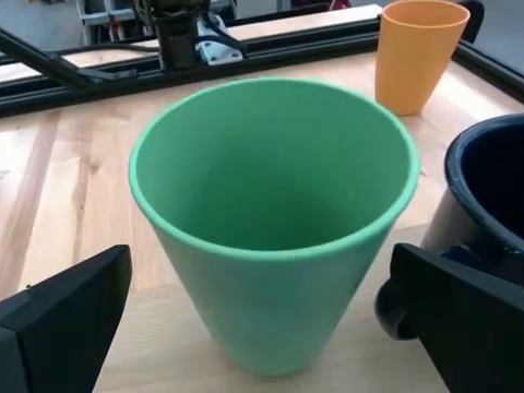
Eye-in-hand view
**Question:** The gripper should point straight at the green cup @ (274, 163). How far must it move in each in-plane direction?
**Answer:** right 1.1 cm and up 1.5 cm

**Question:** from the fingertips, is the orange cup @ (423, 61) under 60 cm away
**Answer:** yes

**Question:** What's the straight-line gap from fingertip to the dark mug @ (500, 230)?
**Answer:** 8.3 cm

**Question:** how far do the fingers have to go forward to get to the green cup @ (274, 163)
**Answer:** 5.5 cm

